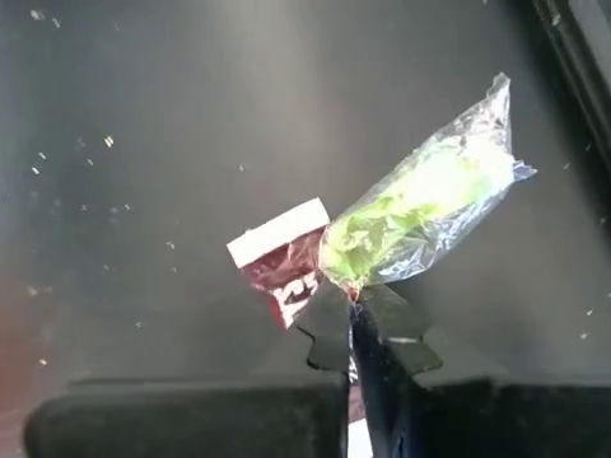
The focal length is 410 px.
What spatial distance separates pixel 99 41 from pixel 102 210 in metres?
0.063

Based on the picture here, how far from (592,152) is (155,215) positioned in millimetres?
144

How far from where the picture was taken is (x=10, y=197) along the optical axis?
147 millimetres

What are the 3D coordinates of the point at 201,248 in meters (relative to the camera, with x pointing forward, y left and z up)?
(0.140, 0.035, -0.007)

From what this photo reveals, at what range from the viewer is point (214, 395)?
3.5 cm

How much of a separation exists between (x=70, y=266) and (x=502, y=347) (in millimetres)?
146

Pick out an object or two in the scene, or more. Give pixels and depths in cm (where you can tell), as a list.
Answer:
- clear crinkly wrapper [421, 210]
- small dark-red foil-wrapped bar [281, 270]: 13.6 cm

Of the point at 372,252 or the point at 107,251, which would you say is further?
the point at 107,251

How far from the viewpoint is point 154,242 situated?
0.141 meters

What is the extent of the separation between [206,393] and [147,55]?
0.477ft

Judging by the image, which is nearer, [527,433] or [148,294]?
[527,433]

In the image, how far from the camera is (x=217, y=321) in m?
0.137

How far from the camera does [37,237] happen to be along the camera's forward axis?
0.145 meters

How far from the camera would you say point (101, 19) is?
0.495 ft

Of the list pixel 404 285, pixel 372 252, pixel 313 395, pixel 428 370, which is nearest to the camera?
pixel 313 395

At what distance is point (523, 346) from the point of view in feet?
0.421

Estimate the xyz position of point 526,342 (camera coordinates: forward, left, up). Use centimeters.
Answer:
(12.8, -6.9, -3.5)

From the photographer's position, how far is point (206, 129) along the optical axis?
14.4cm
